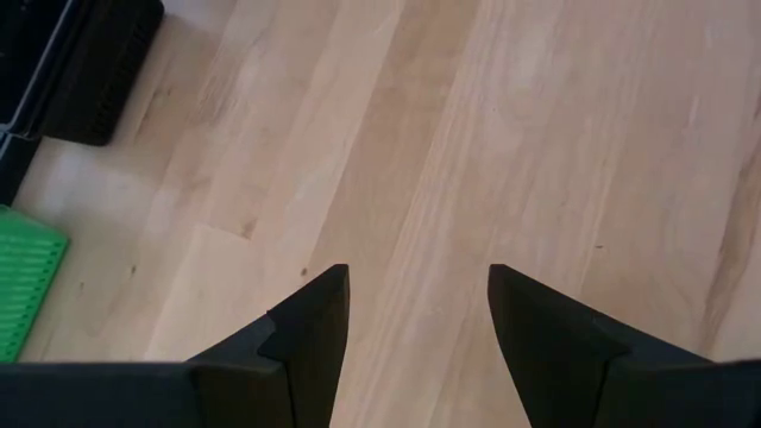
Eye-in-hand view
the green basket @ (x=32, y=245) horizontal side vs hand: Left
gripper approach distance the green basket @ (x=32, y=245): 16 cm
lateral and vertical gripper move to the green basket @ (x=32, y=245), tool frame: 27 cm to the left; 6 cm down
